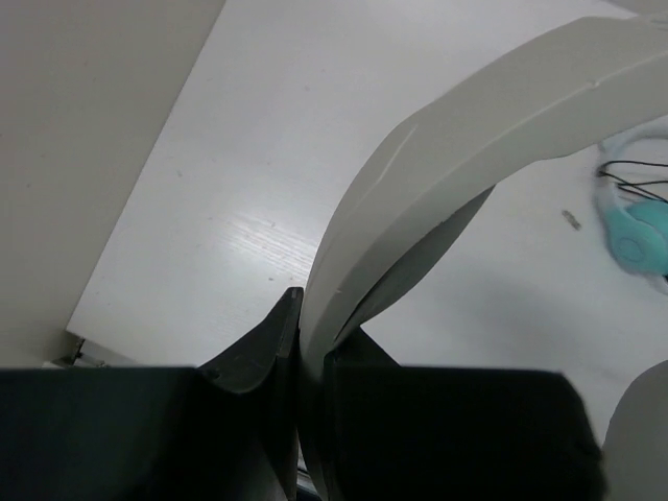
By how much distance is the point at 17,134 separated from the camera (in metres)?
0.346

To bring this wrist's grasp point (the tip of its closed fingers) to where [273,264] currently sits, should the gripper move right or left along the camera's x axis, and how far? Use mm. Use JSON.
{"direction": "left", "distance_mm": 70}

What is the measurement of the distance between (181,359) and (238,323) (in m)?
0.084

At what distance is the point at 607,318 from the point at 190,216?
550mm

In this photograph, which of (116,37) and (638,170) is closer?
(116,37)

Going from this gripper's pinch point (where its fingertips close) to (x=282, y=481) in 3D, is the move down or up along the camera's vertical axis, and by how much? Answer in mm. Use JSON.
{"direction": "down", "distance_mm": 27}

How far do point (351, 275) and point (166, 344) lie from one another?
0.499m

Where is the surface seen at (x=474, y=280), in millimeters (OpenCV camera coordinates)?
(179, 33, 522)

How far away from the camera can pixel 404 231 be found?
70 mm

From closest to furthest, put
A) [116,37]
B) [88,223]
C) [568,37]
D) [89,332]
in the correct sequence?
[568,37], [116,37], [88,223], [89,332]

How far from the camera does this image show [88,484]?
0.028m

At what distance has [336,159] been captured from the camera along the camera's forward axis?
1.763 feet

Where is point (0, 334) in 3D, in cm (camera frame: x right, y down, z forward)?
(-34.3, 8.3, 41.7)

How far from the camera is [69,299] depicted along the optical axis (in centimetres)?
50.0

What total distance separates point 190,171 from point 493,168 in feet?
1.725

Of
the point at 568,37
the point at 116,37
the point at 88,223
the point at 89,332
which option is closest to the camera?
the point at 568,37

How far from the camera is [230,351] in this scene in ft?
0.288

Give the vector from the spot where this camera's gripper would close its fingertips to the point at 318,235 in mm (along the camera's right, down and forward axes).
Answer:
(-13, -41, 377)

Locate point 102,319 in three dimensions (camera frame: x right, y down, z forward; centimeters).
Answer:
(-29.3, 8.3, 51.5)

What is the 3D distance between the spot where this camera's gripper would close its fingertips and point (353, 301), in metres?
0.072

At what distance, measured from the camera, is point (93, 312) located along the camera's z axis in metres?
0.516

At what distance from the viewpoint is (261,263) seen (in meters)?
0.523

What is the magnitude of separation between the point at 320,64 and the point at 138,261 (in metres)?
0.355

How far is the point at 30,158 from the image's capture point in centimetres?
36.8

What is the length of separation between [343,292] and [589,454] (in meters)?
0.051

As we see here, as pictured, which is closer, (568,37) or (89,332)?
(568,37)

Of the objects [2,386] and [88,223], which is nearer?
[2,386]
